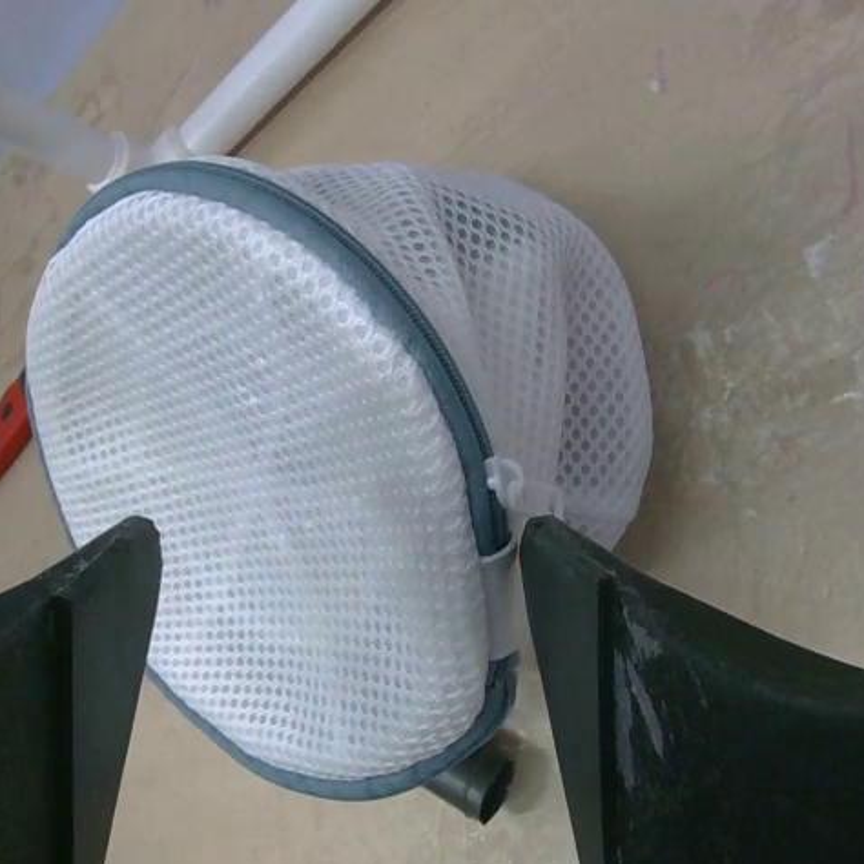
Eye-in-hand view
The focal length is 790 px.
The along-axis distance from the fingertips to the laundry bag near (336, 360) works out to 1 in.
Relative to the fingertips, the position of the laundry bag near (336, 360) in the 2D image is higher.
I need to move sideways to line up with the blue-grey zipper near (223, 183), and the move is 1 in to the left.
